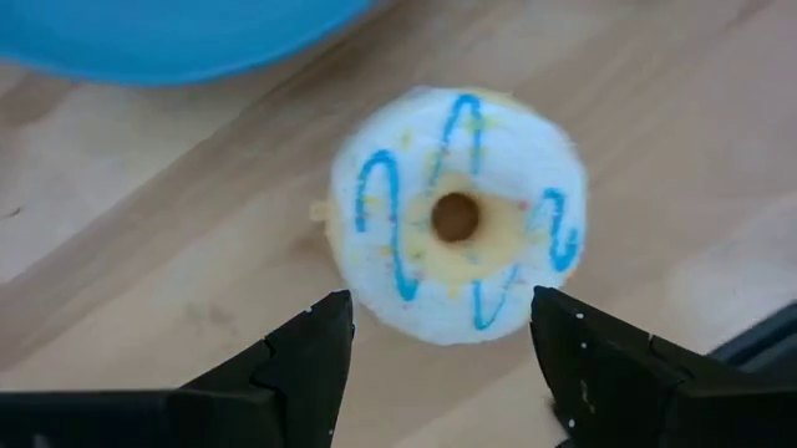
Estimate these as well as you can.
1. Quick check: is the pale blue plate near column 151, row 42 left or right of the hand in the frame?
Left
2. Tell me whether the pale blue plate near column 151, row 42 needs to go down or up in the image to reach the mint-iced donut.
Down
3. Getting the pale blue plate near column 151, row 42 to the mint-iced donut means moving it which way on screen, right or left?
Right
4. Would a 3 inches forward shift leave the gripper's fingertips short of the pale blue plate near column 151, row 42? Reply YES or NO.
NO
